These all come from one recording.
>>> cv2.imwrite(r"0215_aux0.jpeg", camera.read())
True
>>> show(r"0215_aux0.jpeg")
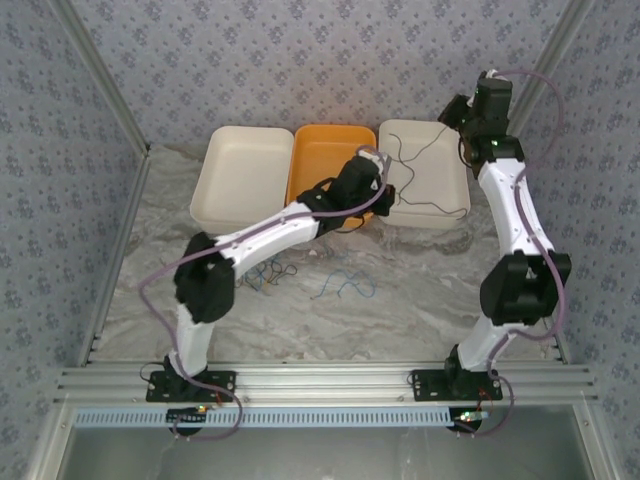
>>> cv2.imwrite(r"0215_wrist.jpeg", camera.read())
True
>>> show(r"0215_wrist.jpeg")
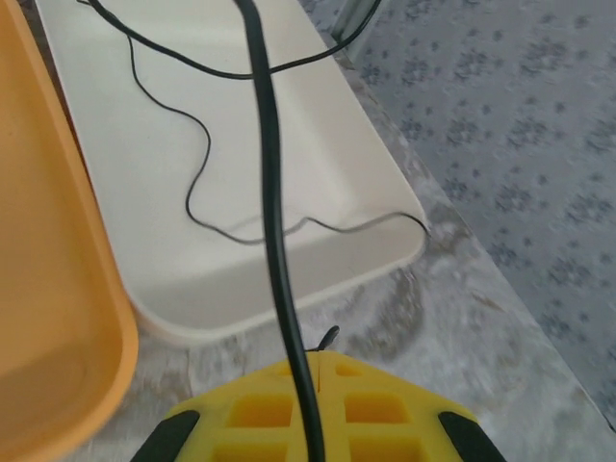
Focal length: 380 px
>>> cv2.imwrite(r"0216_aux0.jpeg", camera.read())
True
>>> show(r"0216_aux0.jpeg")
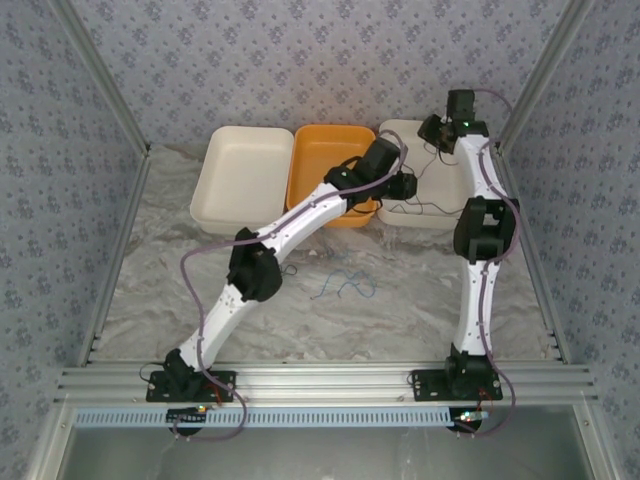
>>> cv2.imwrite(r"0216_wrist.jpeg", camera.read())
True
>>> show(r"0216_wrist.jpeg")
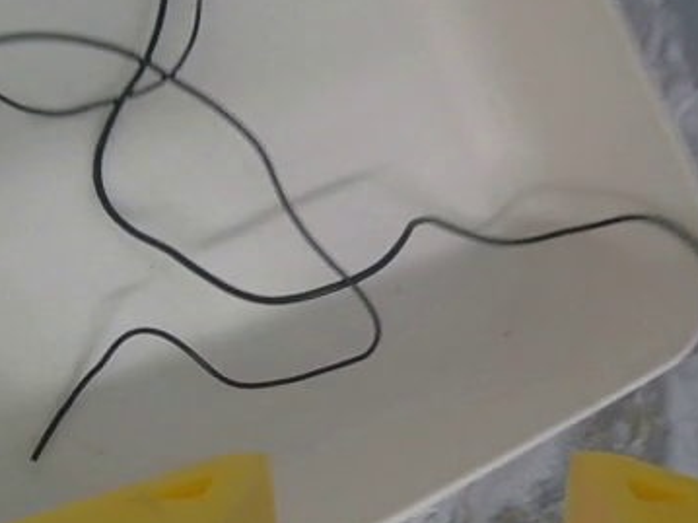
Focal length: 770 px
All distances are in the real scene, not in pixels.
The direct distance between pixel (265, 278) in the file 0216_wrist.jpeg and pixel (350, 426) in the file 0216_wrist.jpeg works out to 2.3 inches.
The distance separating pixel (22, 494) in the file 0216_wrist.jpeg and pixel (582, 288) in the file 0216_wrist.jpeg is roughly 7.8 inches.
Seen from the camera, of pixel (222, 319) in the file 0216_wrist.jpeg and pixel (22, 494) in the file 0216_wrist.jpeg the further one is pixel (222, 319) in the file 0216_wrist.jpeg.
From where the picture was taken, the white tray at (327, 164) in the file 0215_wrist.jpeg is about 16.6 inches away.
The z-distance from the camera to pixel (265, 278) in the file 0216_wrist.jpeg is 10.6 inches.
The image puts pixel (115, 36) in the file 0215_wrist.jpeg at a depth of 14.6 inches.
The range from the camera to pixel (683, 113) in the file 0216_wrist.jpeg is 15.2 inches.
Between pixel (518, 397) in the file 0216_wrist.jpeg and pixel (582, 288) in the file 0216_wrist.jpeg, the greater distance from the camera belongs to pixel (582, 288) in the file 0216_wrist.jpeg.
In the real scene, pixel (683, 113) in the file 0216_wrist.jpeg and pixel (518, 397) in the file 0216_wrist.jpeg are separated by 8.8 inches, point to point.
